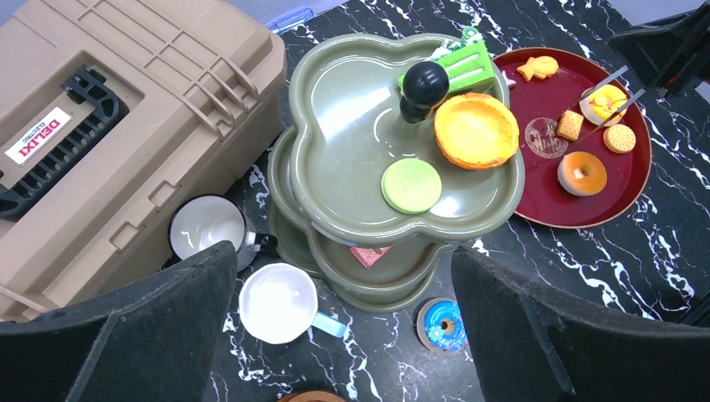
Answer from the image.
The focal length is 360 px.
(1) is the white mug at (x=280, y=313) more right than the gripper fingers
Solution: No.
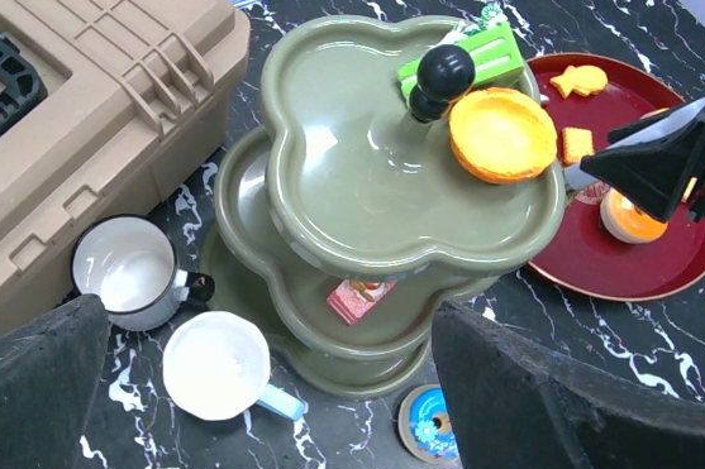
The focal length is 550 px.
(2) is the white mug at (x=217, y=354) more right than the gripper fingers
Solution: No.
